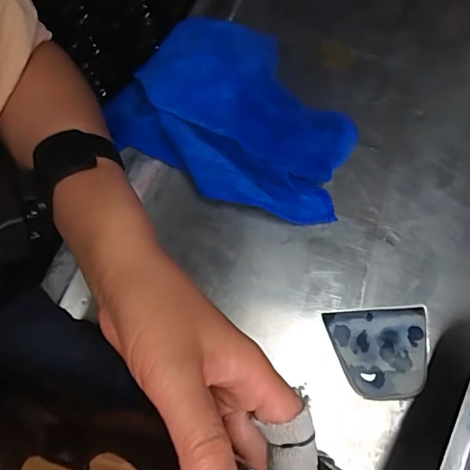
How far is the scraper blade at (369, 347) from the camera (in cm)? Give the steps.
Endpoints: (321, 318), (428, 318)
Physical span ~ 8.0 cm
Apparent span = 428 - 321 = 107 px
Focal length ~ 430 px
Distance = focal length * physical span / apparent span = 430 * 8.0 / 107 = 32.1 cm
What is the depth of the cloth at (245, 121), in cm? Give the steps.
Endpoints: (116, 95), (335, 219)
Physical span ~ 22.2 cm
Apparent span = sqrt((335 - 116)**2 + (219 - 95)**2) = 252 px
Distance = focal length * physical span / apparent span = 430 * 22.2 / 252 = 37.9 cm
